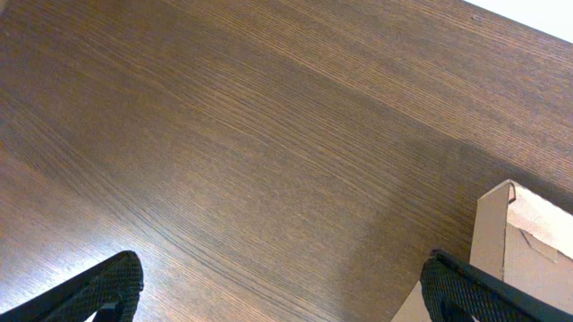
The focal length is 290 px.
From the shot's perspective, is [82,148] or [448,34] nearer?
[448,34]

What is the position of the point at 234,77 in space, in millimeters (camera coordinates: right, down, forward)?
(-67, -106, 366)

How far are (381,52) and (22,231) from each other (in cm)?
52.0

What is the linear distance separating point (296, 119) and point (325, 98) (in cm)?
4.2

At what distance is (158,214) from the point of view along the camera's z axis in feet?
1.20

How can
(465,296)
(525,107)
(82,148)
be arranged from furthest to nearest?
(82,148)
(525,107)
(465,296)

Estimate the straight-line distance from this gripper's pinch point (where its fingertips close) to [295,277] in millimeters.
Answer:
264

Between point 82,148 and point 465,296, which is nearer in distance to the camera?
point 465,296

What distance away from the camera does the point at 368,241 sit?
0.33 metres

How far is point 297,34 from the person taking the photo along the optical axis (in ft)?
1.18

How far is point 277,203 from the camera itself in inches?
13.69

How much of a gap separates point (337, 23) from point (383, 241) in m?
0.27

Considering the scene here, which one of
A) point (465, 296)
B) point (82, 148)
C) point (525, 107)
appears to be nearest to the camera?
point (465, 296)

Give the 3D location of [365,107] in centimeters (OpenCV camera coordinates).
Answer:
(9.2, -6.4, 34.3)

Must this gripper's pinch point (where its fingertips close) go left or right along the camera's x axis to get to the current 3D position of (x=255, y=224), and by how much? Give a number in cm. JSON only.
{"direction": "left", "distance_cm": 3.7}

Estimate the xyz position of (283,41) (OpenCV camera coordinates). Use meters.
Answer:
(-0.005, -0.150, 0.362)

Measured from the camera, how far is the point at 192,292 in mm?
352

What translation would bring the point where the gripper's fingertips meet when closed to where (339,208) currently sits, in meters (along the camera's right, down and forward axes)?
(0.061, 0.021, 0.243)

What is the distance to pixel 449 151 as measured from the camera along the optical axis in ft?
1.08

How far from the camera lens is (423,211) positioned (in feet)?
1.07

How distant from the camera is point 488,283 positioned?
6.8 cm

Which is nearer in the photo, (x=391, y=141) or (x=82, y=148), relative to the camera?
(x=391, y=141)

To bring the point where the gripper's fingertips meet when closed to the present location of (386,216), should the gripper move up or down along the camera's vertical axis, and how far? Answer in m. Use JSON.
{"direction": "down", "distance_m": 0.029}

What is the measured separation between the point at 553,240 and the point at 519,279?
0.05 metres

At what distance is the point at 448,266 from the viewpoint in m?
0.08

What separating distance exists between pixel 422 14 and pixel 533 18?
11.5 cm

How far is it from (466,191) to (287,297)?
0.776 feet
